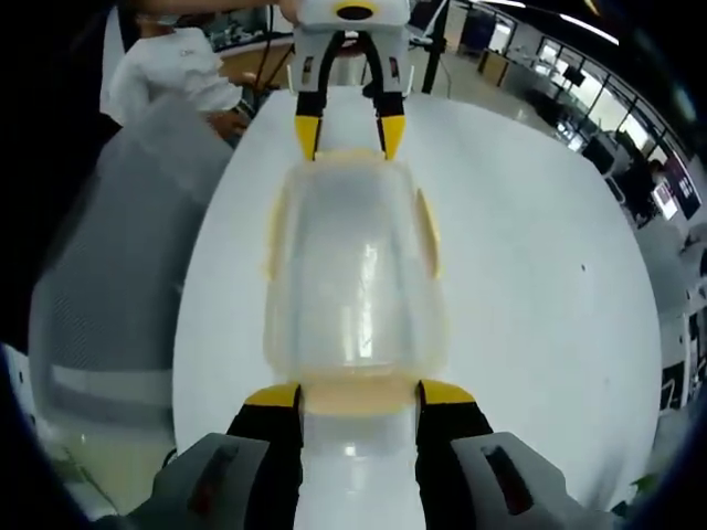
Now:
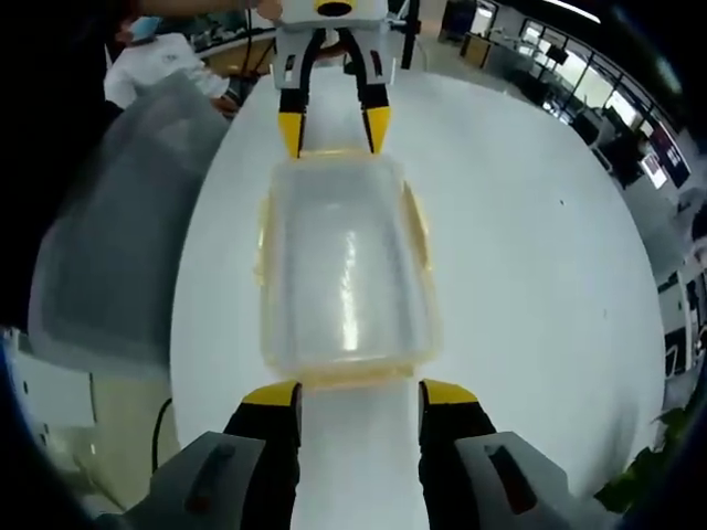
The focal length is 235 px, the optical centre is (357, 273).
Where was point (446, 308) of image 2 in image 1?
hidden
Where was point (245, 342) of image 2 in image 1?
hidden
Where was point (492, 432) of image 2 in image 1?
on the gripper
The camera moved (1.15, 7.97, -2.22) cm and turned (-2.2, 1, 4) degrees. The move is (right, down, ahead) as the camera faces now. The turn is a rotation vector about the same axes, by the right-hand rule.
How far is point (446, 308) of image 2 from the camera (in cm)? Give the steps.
In image 1: hidden, so can't triangulate
Estimated depth ≈ 21.5 cm
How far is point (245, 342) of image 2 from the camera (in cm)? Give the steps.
In image 1: hidden, so can't triangulate
Estimated depth ≈ 19.6 cm
